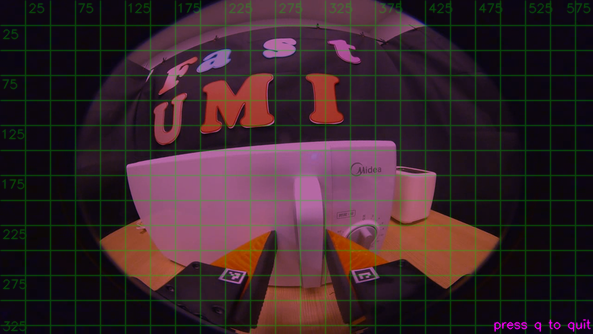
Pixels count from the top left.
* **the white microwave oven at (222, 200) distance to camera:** 0.129m.
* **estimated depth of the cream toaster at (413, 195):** 0.279m.
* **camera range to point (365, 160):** 0.124m.
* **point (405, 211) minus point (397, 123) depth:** -0.236m.
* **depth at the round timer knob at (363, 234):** 0.124m.
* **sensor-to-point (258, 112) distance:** 0.608m.
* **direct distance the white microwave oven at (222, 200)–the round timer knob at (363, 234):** 0.145m.
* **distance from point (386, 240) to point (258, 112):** 0.700m.
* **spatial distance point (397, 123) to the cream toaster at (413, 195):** 0.430m.
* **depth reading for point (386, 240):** 0.260m.
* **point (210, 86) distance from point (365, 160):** 0.819m.
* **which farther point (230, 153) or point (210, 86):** Point (210, 86).
